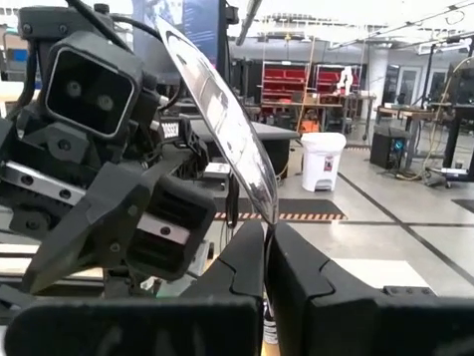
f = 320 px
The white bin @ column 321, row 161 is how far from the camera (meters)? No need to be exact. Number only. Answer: 3.43
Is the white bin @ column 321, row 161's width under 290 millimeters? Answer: No
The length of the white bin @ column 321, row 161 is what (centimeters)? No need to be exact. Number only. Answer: 62
